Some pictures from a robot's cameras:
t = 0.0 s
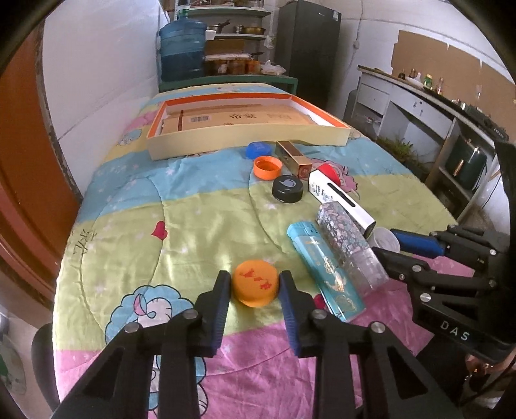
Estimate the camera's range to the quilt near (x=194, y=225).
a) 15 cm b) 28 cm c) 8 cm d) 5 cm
a)
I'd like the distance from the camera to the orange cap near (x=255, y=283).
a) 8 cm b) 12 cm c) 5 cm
b)
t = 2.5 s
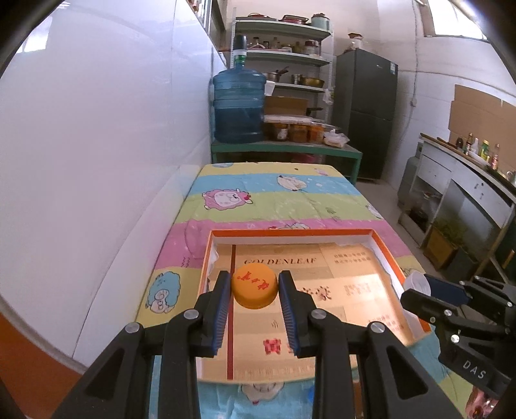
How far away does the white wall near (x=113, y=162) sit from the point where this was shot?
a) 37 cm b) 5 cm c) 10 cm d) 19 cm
d)
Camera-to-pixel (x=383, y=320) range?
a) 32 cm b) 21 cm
b)
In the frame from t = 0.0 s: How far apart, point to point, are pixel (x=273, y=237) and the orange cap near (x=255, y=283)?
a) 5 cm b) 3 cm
a)
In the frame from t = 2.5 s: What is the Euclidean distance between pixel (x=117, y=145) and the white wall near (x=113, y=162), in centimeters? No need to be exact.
2 cm
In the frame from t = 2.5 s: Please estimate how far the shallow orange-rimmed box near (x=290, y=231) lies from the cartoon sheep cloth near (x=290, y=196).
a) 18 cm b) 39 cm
a)
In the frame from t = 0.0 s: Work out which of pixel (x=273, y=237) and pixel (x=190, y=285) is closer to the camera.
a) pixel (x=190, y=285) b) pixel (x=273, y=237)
a)
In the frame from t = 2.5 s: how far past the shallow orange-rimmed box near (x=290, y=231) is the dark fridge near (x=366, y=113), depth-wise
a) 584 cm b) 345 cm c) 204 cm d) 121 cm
d)
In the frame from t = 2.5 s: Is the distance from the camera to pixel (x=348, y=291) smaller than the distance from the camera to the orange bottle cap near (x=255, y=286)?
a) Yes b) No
b)
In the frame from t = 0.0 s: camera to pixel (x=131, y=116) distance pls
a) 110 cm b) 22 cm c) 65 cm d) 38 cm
d)
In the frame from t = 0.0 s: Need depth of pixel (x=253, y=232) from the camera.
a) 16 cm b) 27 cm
a)
